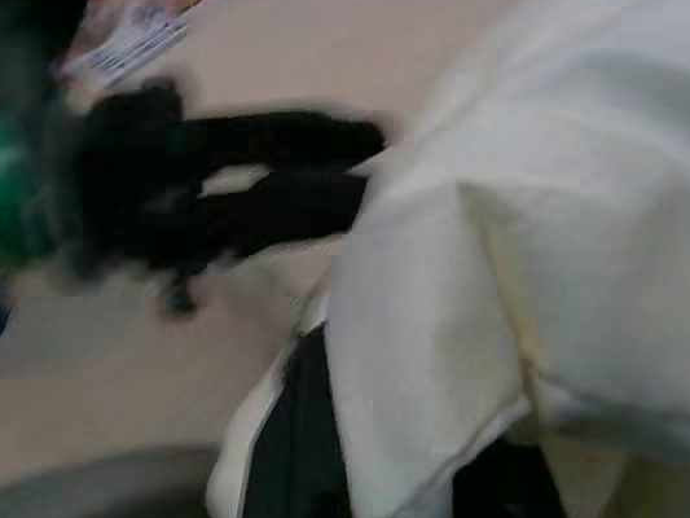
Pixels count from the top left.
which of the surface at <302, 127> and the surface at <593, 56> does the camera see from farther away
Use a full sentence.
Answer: Comparing how far the surface at <302, 127> and the surface at <593, 56> are from the camera, the farther is the surface at <302, 127>.
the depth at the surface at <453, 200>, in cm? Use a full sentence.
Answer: The distance from the camera to the surface at <453, 200> is 6.5 cm.
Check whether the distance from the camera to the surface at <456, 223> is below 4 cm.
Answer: no
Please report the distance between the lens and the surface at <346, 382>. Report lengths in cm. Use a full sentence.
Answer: From the lens, the surface at <346, 382> is about 6.5 cm away.
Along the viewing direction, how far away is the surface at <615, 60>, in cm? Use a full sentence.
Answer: Looking through the camera, the surface at <615, 60> is about 7.6 cm away.
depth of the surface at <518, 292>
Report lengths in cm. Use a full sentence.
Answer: From the lens, the surface at <518, 292> is about 6.2 cm away.
